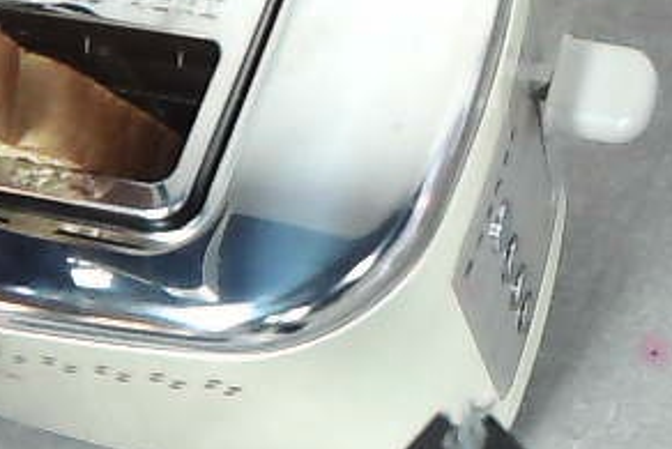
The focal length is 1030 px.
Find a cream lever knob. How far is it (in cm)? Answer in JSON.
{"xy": [601, 88], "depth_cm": 27.2}
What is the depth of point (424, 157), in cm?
21.7
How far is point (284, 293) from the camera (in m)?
0.21
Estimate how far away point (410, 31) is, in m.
0.23
